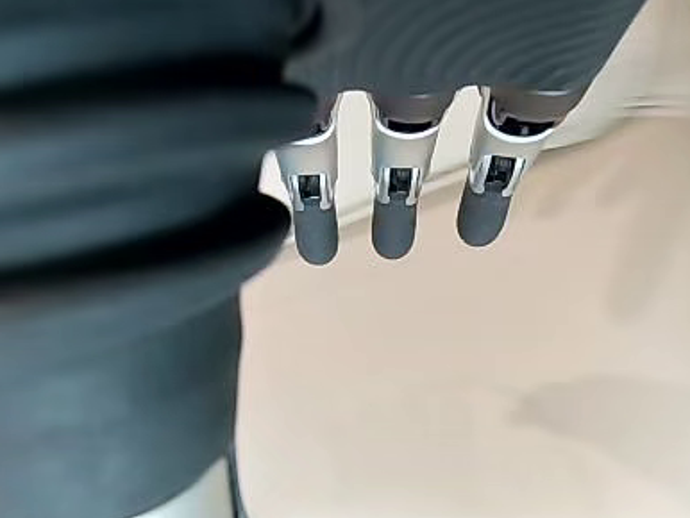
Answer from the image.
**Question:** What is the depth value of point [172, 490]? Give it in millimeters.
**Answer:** Roughly 60 millimeters.

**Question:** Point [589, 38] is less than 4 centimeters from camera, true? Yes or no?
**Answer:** No

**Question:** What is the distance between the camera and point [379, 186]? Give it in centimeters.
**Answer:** That's 16.4 centimeters.

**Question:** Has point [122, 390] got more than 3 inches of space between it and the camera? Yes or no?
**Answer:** No

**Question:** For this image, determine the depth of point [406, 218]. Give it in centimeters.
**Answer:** Roughly 17.6 centimeters.

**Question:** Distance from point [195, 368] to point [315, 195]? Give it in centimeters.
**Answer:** About 9.1 centimeters, straight-line.

